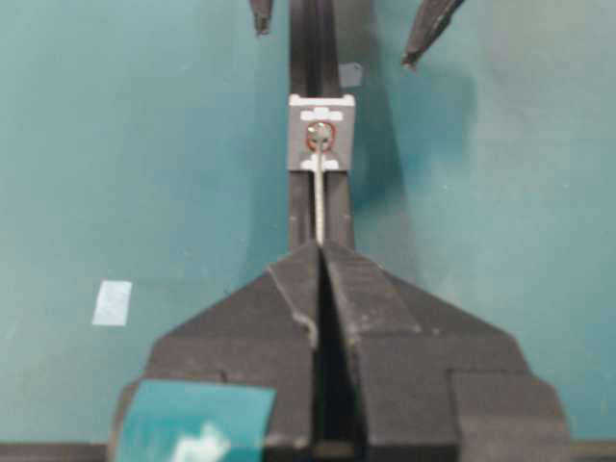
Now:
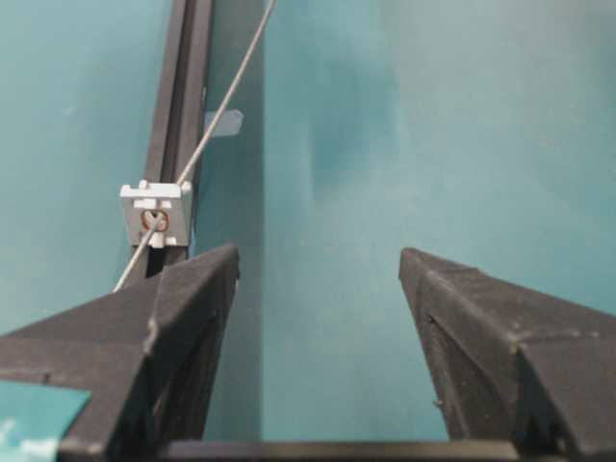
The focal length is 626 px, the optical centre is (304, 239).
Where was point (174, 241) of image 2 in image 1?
[336, 164]
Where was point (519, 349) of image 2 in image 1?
on the gripper
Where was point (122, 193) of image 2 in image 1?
[291, 102]
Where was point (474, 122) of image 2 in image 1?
[609, 69]
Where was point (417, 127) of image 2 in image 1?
[549, 75]
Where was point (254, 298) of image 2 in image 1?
[405, 241]
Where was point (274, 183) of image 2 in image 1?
[407, 130]
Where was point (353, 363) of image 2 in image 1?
[526, 305]
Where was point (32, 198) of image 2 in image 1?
[156, 148]
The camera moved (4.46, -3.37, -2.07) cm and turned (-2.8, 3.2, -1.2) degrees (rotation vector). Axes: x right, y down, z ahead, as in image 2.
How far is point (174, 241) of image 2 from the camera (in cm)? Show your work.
Same point in image 1: (336, 164)
Lens distortion: small
Corrected for the turn = (336, 164) rotated by (2.8, -3.2, 1.2) degrees = (303, 133)
Shift in x = 303 − 174 = 129 px
Pixels from centre = 303 − 304 = -1 px
Depth = (focal length × move right − pixels from centre × move ahead) ÷ shift = (626 × 4.46 − (-1) × (-2.07)) ÷ 129 = (2791.96 − 2.07) ÷ 129 = 2789.89 ÷ 129 = 21.6 cm
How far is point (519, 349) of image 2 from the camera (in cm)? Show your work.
Same point in image 1: it moves with the camera, so can't triangulate
Estimated depth ≈ 8.1 cm
